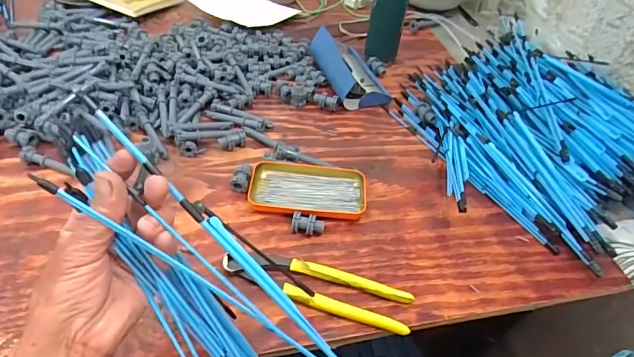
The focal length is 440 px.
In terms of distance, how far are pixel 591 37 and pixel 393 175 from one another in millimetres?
518

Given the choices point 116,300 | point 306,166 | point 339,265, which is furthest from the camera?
point 306,166

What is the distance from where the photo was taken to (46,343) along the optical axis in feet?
0.90

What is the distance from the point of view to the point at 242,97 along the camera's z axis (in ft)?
2.26

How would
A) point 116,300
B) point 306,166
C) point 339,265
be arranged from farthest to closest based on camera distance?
1. point 306,166
2. point 339,265
3. point 116,300

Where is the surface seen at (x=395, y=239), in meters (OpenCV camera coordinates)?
(0.097, 0.075, 0.541)

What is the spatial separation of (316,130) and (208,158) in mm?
169

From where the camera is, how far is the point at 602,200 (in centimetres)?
59.5

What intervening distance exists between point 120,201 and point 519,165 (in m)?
0.51

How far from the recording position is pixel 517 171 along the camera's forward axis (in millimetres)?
596

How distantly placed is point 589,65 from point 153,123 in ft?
2.50

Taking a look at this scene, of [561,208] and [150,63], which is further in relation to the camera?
[150,63]

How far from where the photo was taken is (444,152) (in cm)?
62.3

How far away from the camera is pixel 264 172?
1.934 ft

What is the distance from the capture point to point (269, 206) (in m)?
0.55

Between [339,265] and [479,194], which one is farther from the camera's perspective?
[479,194]

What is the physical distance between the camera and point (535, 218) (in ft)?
1.86

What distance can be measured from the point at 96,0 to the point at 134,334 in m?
0.71

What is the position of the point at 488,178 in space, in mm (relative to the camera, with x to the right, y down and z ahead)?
(236, 0, 609)

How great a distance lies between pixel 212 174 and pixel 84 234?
31.1 centimetres

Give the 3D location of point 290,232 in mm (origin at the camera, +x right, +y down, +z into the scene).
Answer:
(-32, 65, 533)

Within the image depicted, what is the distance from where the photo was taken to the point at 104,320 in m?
0.29

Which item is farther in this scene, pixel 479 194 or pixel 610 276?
pixel 479 194
